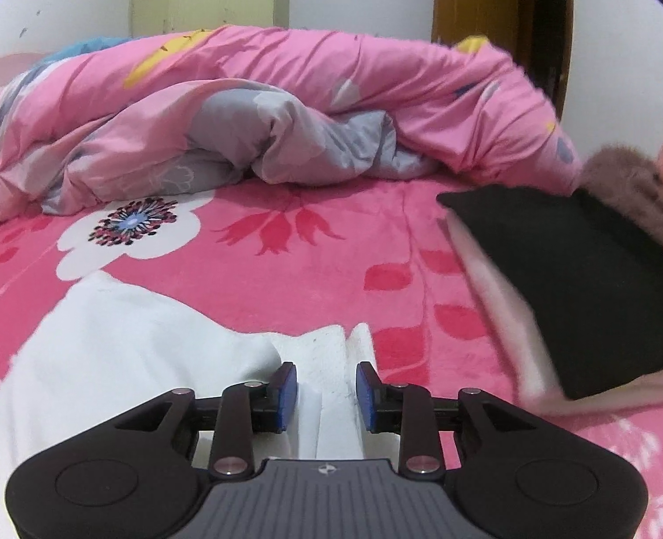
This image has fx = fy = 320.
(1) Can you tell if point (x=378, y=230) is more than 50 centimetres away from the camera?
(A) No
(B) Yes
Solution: A
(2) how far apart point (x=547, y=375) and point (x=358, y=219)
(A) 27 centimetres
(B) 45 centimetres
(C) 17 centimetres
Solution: A
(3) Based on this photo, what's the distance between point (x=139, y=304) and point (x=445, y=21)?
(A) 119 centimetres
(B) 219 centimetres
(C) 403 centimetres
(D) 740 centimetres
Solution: B
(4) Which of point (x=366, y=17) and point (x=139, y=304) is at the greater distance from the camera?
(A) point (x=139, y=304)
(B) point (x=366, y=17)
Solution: B
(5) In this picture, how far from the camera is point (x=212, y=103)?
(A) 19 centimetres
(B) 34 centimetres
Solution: B
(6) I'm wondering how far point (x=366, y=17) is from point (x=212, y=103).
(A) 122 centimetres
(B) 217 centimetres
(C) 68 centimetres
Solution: B
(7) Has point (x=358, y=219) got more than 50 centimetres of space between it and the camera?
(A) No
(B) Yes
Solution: A
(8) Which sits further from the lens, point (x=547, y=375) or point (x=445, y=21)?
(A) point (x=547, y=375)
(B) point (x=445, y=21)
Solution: B
